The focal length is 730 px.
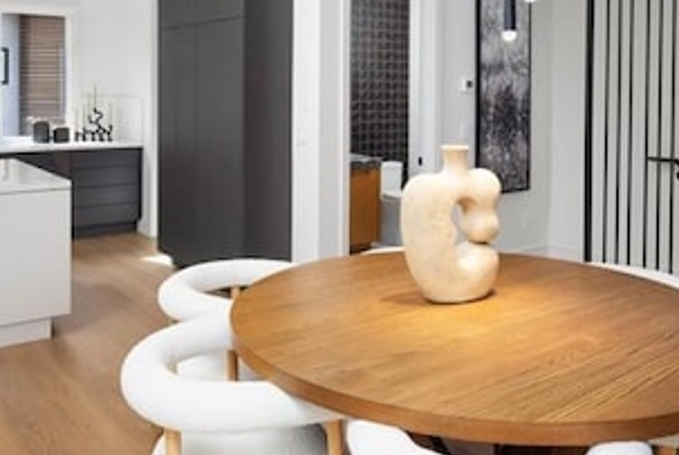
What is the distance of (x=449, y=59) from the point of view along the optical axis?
4.97 m

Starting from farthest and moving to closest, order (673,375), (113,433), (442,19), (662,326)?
(442,19)
(113,433)
(662,326)
(673,375)

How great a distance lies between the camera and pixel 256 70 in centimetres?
434

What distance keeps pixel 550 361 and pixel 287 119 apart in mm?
3175

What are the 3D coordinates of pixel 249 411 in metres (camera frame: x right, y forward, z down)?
(-0.18, 1.49, 0.36)

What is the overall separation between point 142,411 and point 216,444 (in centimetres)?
30

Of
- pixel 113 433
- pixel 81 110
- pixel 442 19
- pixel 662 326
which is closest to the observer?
pixel 662 326

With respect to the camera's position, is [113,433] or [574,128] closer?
[113,433]

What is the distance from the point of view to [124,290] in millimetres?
4799

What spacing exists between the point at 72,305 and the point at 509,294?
316cm

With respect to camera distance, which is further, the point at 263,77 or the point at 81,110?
the point at 81,110

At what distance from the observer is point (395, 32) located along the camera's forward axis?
19.9ft

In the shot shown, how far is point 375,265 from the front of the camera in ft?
7.80

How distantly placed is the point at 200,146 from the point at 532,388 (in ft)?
12.2

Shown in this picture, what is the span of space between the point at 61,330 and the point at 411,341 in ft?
9.38

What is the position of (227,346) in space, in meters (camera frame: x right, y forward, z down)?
(-0.29, 1.92, 0.30)

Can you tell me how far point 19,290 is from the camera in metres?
3.67

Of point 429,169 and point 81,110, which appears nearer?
point 429,169

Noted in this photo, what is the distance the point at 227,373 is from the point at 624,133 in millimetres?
4023

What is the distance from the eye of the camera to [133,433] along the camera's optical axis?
9.36ft

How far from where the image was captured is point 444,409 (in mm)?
1334

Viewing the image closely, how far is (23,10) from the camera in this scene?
6278mm

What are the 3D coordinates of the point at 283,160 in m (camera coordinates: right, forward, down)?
(-0.35, 4.52, -0.43)
